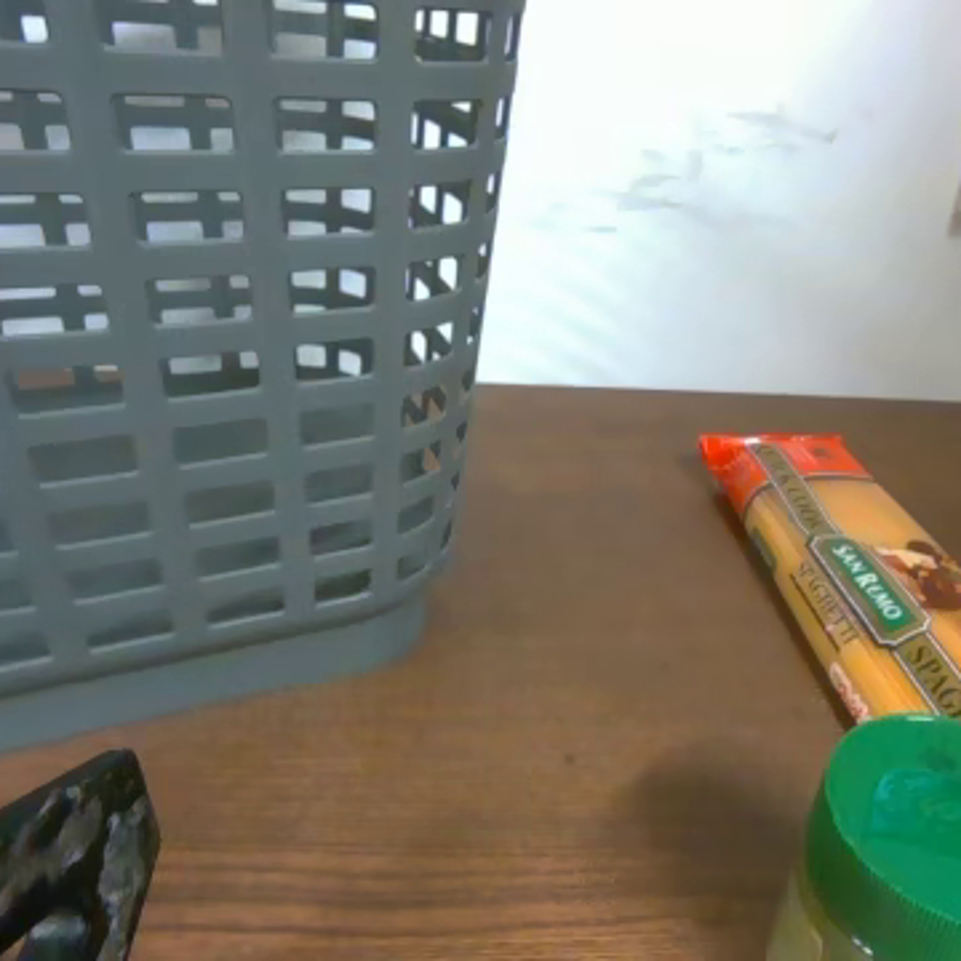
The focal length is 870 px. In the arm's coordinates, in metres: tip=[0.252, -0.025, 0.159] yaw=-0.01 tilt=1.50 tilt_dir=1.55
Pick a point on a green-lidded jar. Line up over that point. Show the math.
Green-lidded jar: at (935, 842)
Where the gripper would land: below the image
Offset right in the image ≈ 0.084 m
Offset up in the image ≈ 0.071 m
Image right, in the arm's axes = (cos(yaw), sin(yaw)) = (cos(-0.01), sin(-0.01)) = (1.000, -0.010)
Image up, in the arm's axes = (-sin(yaw), cos(yaw)) = (0.010, 1.000)
Move = offset right × image right + offset up × image up = 0.084 × (1.000, -0.010) + 0.071 × (0.010, 1.000) = (0.085, 0.070) m
New position = tip + move = (0.252, -0.025) + (0.085, 0.070) = (0.337, 0.045) m
Distance to move = √(0.085² + 0.070²) = 0.110 m
Lined up before the move (within 0.02 m)? 0.110 ≥ 0.02, so no
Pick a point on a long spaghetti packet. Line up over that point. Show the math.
Long spaghetti packet: at (898, 615)
Where the gripper would land: below the image
Offset right in the image ≈ 0.134 m
Offset up in the image ≈ 0.228 m
Image right, in the arm's axes = (cos(yaw), sin(yaw)) = (cos(-0.01), sin(-0.01)) = (1.000, -0.010)
Image up, in the arm's axes = (-sin(yaw), cos(yaw)) = (0.010, 1.000)
Move = offset right × image right + offset up × image up = 0.134 × (1.000, -0.010) + 0.228 × (0.010, 1.000) = (0.136, 0.227) m
New position = tip + move = (0.252, -0.025) + (0.136, 0.227) = (0.388, 0.202) m
Distance to move = √(0.136² + 0.227²) = 0.265 m
Lined up before the move (within 0.02 m)? 0.265 ≥ 0.02, so no
